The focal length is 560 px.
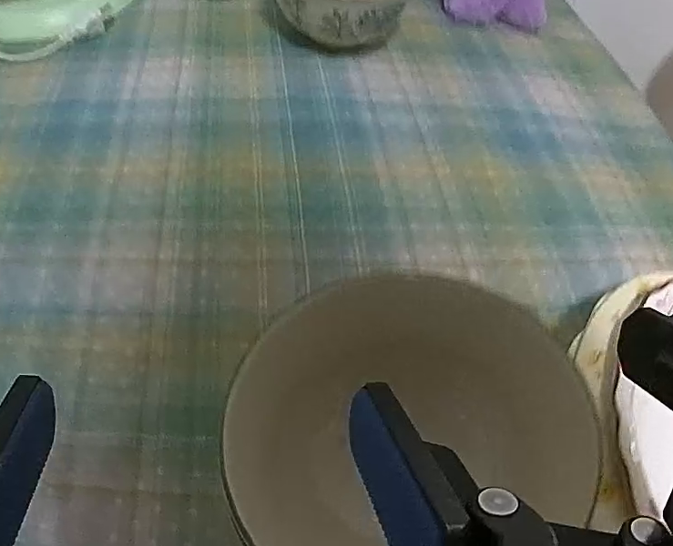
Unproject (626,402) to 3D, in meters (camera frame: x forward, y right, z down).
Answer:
(0.232, 0.138, 0.060)

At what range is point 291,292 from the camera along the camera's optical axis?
0.300m

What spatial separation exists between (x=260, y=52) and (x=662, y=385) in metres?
0.402

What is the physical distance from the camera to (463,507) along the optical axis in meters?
0.082

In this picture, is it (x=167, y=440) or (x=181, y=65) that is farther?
(x=181, y=65)

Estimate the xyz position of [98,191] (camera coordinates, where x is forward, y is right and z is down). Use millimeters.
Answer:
(321, -146, -50)

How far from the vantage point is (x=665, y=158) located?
0.439 metres

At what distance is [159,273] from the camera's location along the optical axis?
29.3cm

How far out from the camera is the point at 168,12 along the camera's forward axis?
460 millimetres

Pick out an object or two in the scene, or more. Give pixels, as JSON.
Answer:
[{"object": "plain grey-beige bowl", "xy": [412, 407]}]

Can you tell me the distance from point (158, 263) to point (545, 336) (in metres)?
0.204

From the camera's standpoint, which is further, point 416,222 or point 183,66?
point 183,66

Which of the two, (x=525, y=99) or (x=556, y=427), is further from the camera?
(x=525, y=99)

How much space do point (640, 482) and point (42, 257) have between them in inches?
12.94

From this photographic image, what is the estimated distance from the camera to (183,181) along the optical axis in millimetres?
335

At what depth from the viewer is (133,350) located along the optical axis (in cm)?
26.4

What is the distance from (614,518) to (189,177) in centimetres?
30.2

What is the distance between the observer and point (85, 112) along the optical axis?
36.3 centimetres
